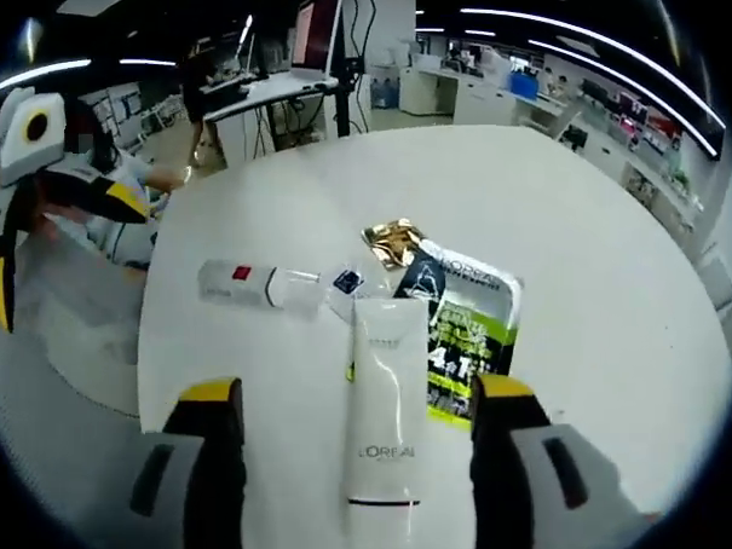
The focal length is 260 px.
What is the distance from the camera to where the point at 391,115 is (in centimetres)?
311.8

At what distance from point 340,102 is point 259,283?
0.594m

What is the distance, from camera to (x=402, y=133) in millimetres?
515

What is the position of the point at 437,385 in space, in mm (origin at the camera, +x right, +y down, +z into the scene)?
(52, 81, 168)

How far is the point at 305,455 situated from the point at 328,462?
0.016 metres

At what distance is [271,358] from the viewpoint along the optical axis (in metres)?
0.183

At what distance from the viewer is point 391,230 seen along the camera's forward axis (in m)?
0.279

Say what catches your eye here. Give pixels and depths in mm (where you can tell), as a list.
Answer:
- white tube [382,412]: 137 mm
- adjacent sachet [467,330]: 195 mm
- bench [599,232]

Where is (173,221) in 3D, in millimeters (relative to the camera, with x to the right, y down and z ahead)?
(-304, -81, 312)

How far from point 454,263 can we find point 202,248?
29.2 centimetres

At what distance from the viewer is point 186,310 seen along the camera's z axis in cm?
20.8

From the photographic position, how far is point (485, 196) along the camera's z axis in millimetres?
337

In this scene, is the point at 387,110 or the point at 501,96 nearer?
the point at 501,96

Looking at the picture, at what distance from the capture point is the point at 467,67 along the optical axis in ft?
9.424

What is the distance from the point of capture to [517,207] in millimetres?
322

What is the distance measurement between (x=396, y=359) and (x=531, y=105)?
2753 mm

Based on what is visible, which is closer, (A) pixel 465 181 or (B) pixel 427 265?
(B) pixel 427 265

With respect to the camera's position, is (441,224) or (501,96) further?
(501,96)
